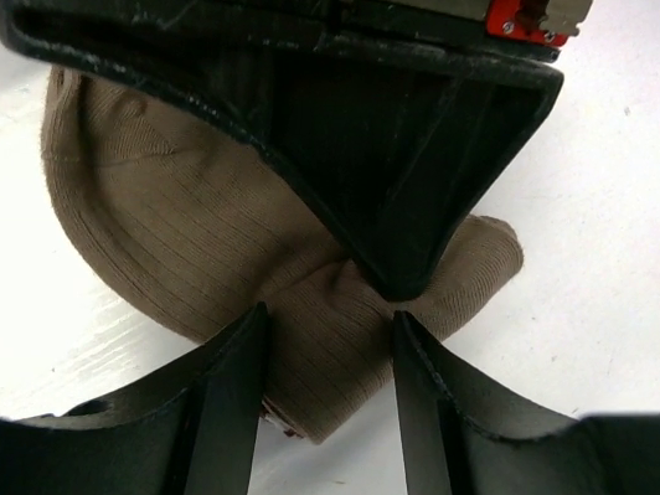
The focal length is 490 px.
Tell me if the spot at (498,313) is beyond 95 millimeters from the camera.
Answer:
yes
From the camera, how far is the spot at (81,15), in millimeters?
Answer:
75 millimeters
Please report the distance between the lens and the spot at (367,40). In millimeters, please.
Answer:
87 millimeters
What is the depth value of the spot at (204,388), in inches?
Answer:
3.4 inches
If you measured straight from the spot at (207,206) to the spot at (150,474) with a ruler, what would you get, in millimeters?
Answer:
105 millimeters
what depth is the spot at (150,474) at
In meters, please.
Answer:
0.062 meters
